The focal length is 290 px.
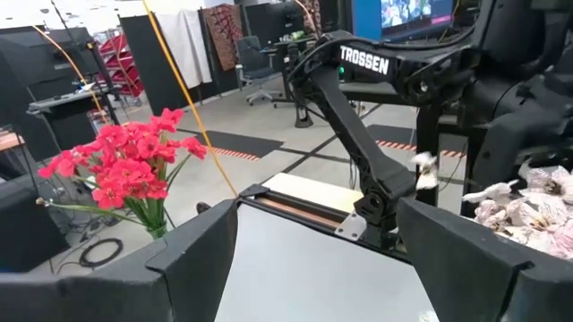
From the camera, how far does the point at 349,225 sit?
59.4 centimetres

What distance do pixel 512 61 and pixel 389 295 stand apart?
14.02 inches

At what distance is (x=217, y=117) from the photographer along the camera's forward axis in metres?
5.052

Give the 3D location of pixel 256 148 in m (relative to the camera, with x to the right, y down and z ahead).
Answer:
(-0.390, -0.179, 3.502)

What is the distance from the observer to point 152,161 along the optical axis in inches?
16.64

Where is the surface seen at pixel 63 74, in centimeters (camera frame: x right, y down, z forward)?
(-187.2, -74.0, 238.0)

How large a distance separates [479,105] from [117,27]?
5.179 meters

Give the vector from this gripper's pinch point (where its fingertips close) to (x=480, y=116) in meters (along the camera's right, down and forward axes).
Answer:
(0.179, -0.066, 0.174)

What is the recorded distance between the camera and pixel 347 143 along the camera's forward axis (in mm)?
493

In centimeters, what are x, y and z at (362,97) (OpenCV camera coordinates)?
(28.9, -26.3, 114.4)

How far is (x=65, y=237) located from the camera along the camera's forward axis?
2.297 metres

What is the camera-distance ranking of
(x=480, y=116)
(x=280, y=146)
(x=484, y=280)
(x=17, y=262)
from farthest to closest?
(x=280, y=146), (x=17, y=262), (x=480, y=116), (x=484, y=280)

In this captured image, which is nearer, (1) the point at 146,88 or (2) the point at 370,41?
(2) the point at 370,41

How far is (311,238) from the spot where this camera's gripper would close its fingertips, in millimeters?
507

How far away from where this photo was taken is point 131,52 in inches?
174.12

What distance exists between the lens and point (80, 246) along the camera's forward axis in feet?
7.314

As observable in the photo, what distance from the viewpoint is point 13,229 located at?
193.6cm

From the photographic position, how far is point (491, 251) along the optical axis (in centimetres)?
6.4

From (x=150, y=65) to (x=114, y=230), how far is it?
322.0cm

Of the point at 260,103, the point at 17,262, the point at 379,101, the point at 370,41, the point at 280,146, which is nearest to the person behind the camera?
the point at 370,41

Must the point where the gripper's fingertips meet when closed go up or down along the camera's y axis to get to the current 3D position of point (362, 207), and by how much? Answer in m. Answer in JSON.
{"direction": "down", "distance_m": 0.058}

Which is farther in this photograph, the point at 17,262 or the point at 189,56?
the point at 189,56

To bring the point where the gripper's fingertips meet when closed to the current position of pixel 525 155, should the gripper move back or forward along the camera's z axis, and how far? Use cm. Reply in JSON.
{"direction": "forward", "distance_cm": 9.3}

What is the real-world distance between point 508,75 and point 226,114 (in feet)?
16.746

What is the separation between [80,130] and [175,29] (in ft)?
8.710

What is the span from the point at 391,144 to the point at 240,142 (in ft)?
6.158
